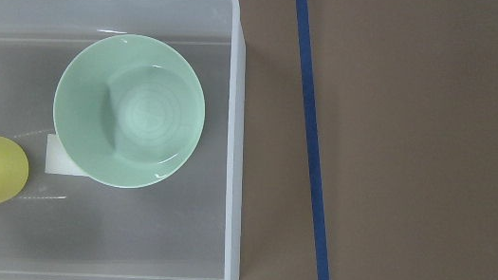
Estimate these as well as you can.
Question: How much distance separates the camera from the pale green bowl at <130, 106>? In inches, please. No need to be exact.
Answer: Around 15 inches.

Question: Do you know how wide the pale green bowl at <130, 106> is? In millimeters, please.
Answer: Roughly 117 millimeters.

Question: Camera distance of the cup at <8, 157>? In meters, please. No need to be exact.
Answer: 0.36 meters from the camera.

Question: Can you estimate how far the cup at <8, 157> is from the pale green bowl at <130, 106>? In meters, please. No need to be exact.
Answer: Around 0.10 meters, point to point.

